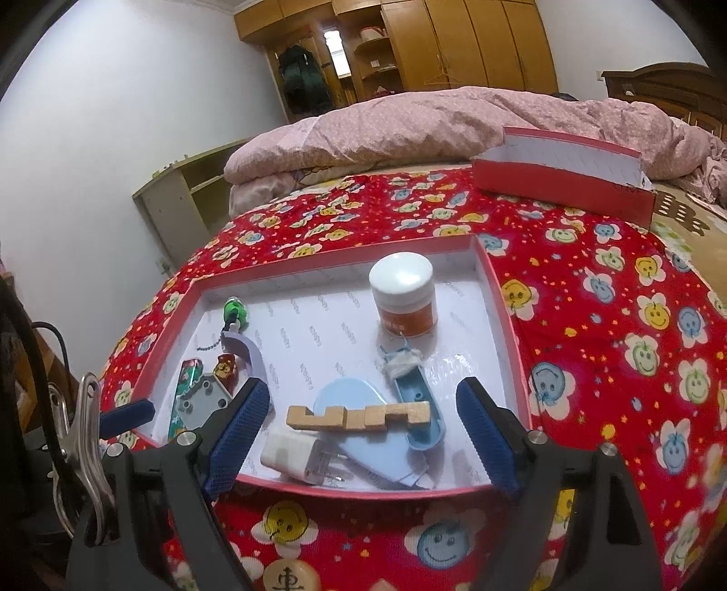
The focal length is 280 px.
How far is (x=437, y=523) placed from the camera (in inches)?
4.18

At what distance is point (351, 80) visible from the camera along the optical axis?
2.503 meters

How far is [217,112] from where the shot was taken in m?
1.637

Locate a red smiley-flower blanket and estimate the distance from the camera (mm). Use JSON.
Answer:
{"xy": [591, 318], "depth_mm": 154}

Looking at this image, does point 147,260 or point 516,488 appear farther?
point 147,260

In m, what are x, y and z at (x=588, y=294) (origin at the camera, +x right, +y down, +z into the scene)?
(0.177, -0.009, 0.169)

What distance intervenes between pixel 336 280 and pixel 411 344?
94mm

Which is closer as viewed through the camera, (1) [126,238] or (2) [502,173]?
(2) [502,173]

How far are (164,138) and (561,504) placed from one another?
6.823ft

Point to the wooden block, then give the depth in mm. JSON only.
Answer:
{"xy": [359, 416], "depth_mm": 138}

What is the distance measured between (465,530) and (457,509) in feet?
0.043

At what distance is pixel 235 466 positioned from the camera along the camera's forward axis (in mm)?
74

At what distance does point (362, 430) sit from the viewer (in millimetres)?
137

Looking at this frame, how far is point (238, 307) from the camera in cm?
23.3

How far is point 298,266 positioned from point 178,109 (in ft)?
6.663

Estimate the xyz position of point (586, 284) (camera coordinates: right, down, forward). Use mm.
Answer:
(182, -17, 175)

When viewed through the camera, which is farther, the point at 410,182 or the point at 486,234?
the point at 410,182

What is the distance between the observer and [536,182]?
0.296 m

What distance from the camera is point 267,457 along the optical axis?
0.126 metres
